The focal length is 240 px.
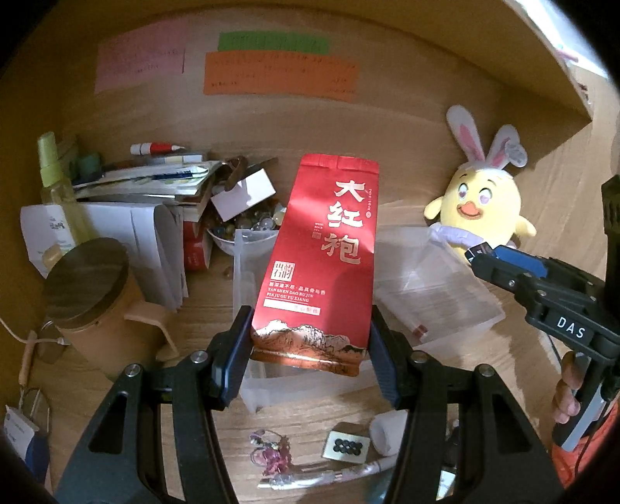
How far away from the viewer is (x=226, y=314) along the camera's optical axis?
24.8 cm

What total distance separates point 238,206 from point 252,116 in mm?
127

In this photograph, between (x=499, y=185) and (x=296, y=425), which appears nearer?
(x=296, y=425)

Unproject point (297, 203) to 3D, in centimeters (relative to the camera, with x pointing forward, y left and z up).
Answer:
(13.9, 0.8, 2.8)

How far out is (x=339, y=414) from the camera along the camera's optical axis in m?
0.174

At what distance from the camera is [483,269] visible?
0.473 ft

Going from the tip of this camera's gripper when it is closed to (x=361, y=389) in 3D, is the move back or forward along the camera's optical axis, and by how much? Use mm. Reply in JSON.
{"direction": "forward", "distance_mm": 64}

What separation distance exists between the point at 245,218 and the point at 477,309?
0.977ft

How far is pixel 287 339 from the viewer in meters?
0.102

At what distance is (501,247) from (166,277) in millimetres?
319

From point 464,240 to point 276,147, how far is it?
30.8cm

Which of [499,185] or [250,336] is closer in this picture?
[250,336]

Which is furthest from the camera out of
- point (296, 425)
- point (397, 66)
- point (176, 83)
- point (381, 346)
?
point (397, 66)

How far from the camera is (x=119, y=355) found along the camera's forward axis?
126 mm

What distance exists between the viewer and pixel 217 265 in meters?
0.305

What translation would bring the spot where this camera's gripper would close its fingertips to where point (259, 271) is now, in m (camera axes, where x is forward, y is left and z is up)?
(0.148, 0.060, 0.010)

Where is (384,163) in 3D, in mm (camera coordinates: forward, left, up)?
(358, -123, 143)

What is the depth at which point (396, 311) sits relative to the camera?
261 mm

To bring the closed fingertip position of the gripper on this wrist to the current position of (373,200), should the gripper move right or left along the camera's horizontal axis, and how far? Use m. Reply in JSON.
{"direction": "right", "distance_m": 0.039}

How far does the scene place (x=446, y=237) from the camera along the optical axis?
0.335 metres

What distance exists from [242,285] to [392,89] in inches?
13.18

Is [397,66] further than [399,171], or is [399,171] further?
[399,171]

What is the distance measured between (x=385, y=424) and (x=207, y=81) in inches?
16.09

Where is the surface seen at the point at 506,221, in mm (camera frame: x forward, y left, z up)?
(281, -312, 46)

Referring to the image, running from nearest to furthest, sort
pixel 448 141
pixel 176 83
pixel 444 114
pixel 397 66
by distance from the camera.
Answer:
1. pixel 176 83
2. pixel 397 66
3. pixel 444 114
4. pixel 448 141

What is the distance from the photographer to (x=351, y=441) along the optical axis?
14.2 cm

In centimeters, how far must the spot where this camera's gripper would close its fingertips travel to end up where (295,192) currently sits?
7.2
